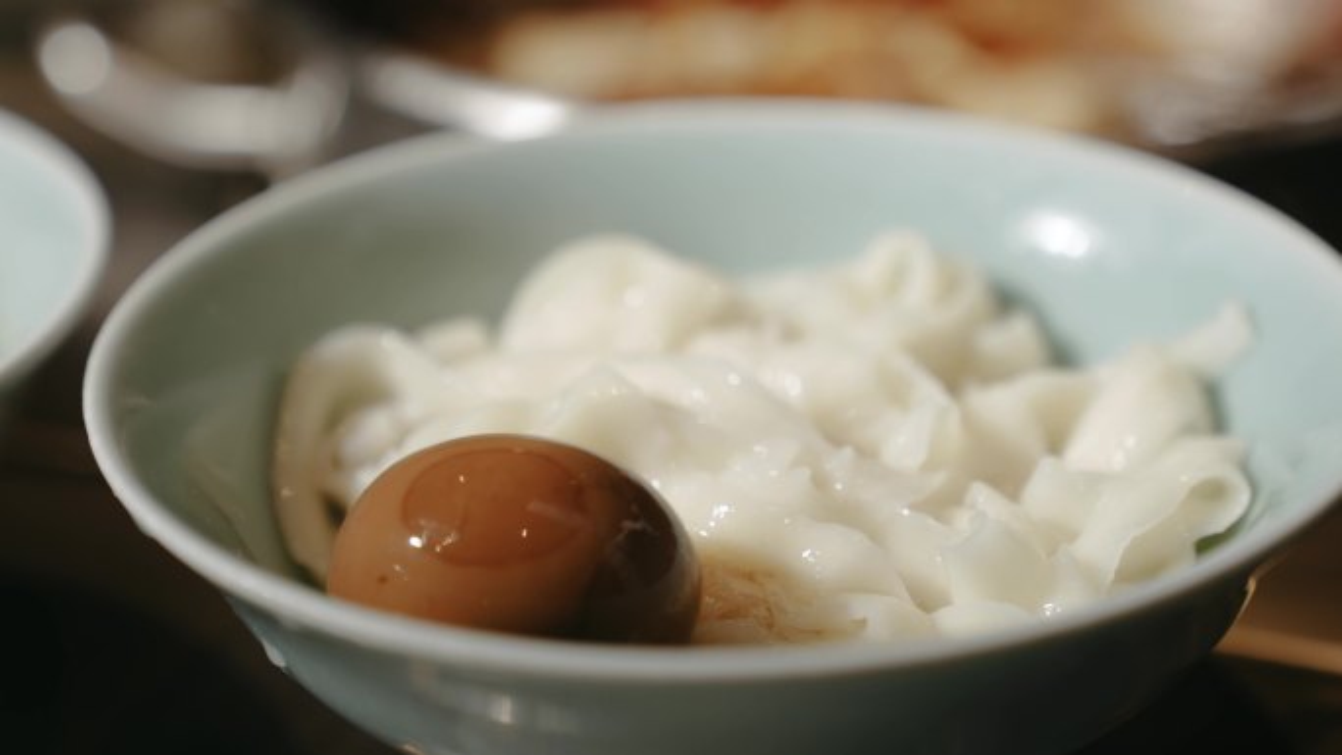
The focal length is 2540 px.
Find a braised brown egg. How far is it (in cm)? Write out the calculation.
Location: (518, 546)
Opposite edges: (346, 522), (695, 569)
Size in pixels = sqrt((695 - 346)^2 + (569 - 522)^2) = 352 px
Actual size ≈ 4.6 cm
Distance = focal length * actual size / size in pixels = 2540 * 4.6 / 352 = 33.2 cm
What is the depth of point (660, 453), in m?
0.376
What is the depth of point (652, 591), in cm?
33.0
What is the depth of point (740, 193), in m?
0.463
